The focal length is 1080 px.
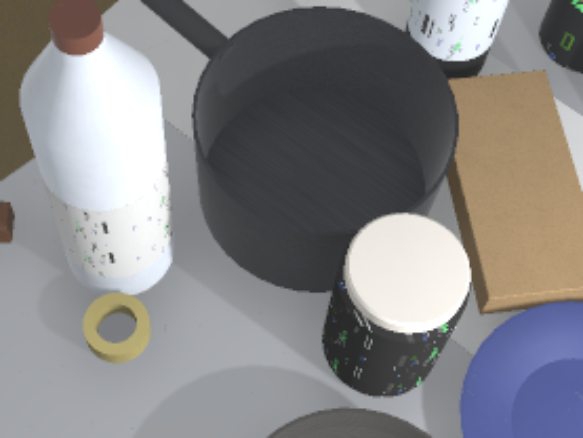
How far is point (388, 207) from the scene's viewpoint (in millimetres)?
901

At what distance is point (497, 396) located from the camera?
83.0 cm

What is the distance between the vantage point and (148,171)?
0.706 m

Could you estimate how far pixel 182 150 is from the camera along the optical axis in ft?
3.019

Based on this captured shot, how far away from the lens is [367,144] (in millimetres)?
927

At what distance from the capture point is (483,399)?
82.4 cm

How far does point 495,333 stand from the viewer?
84.2 cm

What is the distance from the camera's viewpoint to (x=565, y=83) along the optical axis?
0.973 m

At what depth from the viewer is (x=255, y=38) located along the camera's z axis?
0.857 metres
